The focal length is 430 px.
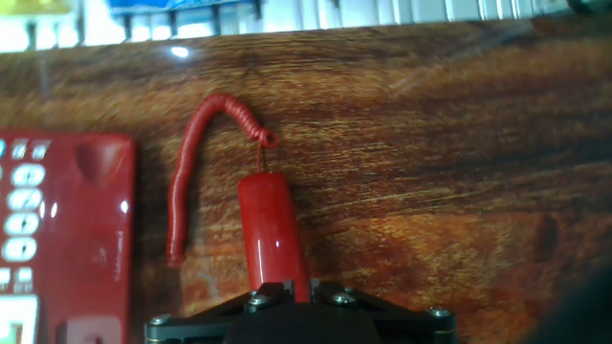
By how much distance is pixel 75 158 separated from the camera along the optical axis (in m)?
0.35

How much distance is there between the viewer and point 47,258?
1.081 ft

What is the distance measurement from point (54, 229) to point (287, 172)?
7.75 inches

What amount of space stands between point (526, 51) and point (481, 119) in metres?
0.09

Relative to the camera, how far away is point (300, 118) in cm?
41.6

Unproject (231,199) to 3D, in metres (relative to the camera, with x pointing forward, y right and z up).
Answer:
(0.401, -0.072, -0.029)

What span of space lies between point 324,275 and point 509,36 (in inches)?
12.54

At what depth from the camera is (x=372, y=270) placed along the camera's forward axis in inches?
16.64

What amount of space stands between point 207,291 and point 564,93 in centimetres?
42.7

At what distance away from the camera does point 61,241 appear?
335mm

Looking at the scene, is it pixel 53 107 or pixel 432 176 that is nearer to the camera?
pixel 53 107

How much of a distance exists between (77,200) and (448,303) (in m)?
0.35

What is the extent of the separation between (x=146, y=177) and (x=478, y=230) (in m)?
0.33

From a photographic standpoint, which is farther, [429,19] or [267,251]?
[429,19]

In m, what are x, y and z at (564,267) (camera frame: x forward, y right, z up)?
(0.463, 0.273, -0.106)

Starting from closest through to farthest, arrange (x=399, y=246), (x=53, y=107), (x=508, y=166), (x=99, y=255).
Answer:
(x=99, y=255) < (x=53, y=107) < (x=399, y=246) < (x=508, y=166)

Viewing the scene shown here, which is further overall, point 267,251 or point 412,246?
point 412,246

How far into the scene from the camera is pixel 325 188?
1.371 feet

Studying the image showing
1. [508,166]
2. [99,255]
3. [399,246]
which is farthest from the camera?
[508,166]

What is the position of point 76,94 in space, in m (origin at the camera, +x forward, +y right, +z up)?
(0.379, -0.203, 0.064)

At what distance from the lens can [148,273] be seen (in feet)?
1.26

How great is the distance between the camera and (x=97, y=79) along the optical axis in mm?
383

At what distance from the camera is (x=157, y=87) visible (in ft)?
1.29
